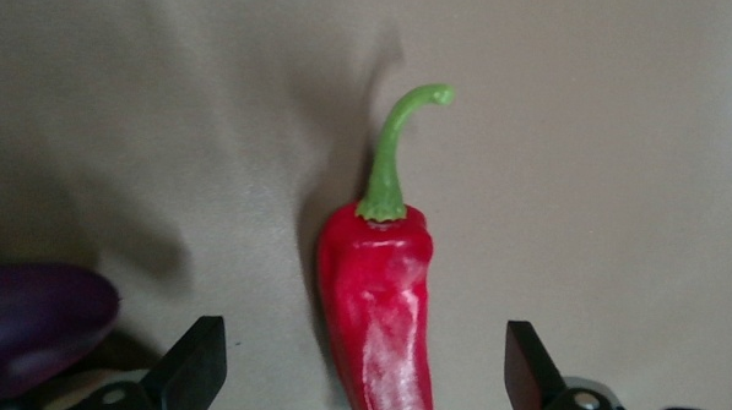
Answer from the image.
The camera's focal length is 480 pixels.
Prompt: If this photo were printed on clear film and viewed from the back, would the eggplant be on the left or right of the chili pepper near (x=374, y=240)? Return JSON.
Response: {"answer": "right"}

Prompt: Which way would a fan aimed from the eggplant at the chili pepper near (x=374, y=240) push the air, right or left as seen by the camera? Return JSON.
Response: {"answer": "right"}

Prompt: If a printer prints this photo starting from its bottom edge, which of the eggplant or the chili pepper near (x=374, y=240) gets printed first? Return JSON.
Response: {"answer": "the eggplant"}

